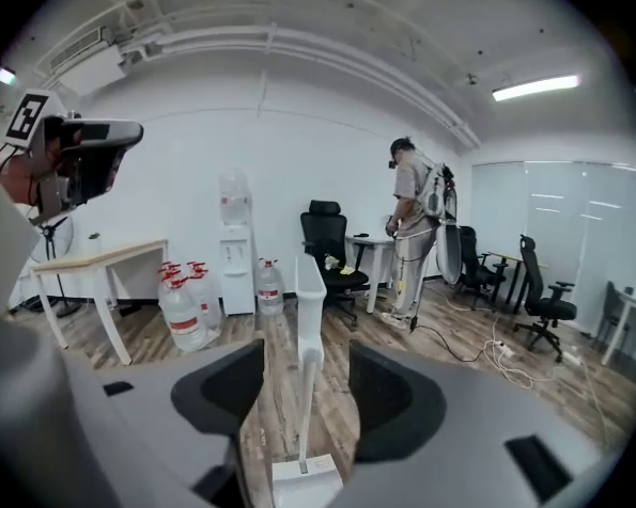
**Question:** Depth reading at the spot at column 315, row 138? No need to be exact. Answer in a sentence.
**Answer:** The camera depth at the spot at column 315, row 138 is 5 feet.

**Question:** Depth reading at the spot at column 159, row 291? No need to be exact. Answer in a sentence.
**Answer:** The camera depth at the spot at column 159, row 291 is 3 feet.

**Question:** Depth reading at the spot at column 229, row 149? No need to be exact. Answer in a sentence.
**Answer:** The camera depth at the spot at column 229, row 149 is 4 feet.

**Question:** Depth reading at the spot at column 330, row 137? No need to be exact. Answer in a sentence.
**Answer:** The camera depth at the spot at column 330, row 137 is 5 feet.

